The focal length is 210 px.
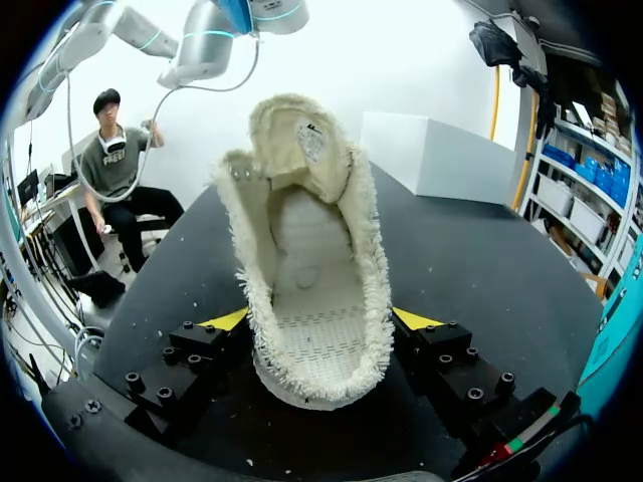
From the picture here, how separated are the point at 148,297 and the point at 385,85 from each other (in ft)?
5.496

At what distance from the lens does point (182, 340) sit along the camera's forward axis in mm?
62

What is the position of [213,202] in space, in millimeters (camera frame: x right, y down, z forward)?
(-165, -55, 289)

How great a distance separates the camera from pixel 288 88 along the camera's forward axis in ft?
3.827

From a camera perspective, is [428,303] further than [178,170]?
No

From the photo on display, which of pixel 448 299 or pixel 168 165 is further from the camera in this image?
pixel 168 165

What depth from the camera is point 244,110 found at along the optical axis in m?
1.204

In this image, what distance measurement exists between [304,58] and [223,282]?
1.536m

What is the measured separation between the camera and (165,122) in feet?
3.607

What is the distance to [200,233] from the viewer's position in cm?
21.6

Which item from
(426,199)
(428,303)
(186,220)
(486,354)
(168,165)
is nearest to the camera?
(486,354)

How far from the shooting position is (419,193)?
1.150ft

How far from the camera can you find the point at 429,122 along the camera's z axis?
0.278 m

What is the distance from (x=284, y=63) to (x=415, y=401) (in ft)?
5.331

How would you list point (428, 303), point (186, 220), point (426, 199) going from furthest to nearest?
point (426, 199)
point (186, 220)
point (428, 303)

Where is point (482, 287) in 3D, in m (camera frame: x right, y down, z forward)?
(0.157, 0.048, 0.160)

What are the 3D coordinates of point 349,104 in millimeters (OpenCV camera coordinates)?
(187, -932, 1268)

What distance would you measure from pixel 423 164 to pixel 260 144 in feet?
0.950

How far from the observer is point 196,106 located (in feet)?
3.633

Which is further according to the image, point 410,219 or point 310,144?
point 410,219

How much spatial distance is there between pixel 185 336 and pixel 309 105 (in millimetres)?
149

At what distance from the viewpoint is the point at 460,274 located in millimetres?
177

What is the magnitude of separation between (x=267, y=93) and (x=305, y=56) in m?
0.379
